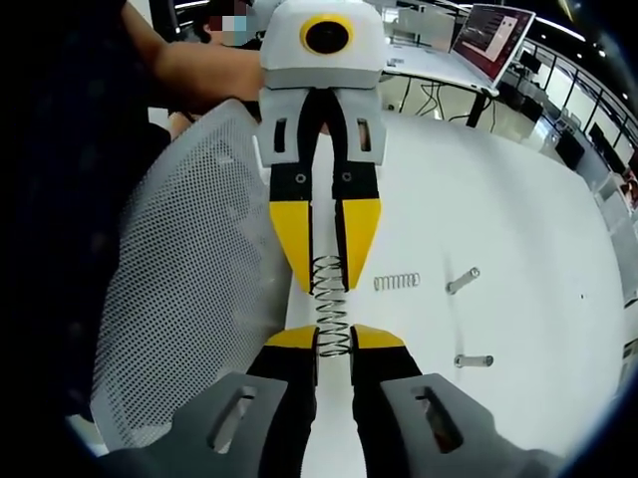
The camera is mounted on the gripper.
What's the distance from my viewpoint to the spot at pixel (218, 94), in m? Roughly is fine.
0.18 metres or so.

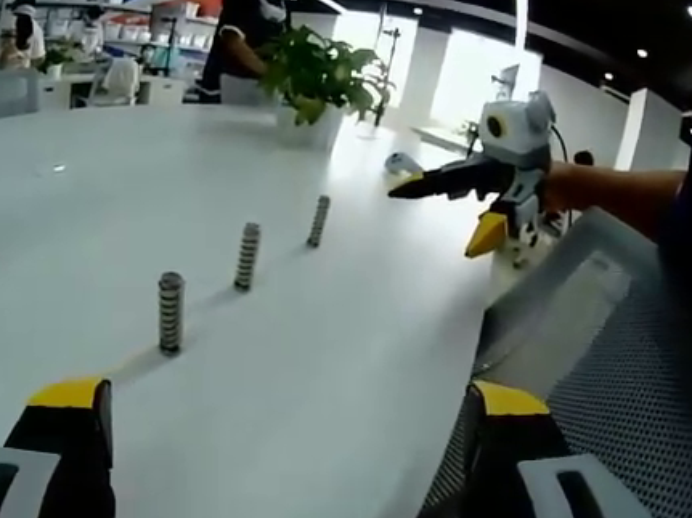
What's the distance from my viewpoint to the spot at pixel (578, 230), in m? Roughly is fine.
0.30 metres or so.

